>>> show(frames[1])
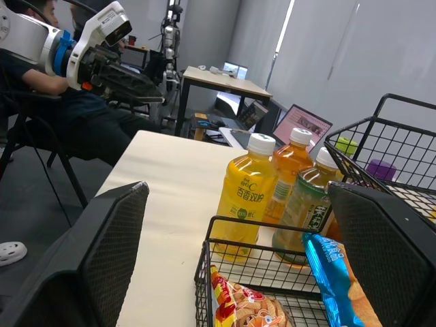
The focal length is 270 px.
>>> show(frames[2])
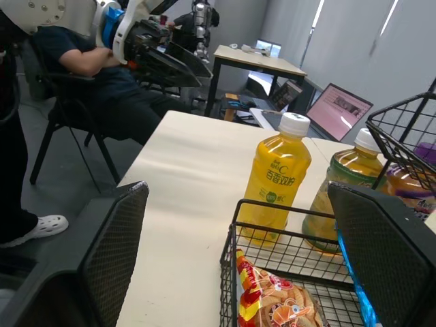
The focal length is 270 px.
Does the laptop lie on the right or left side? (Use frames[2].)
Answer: right
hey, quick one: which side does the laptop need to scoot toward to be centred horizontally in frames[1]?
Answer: left
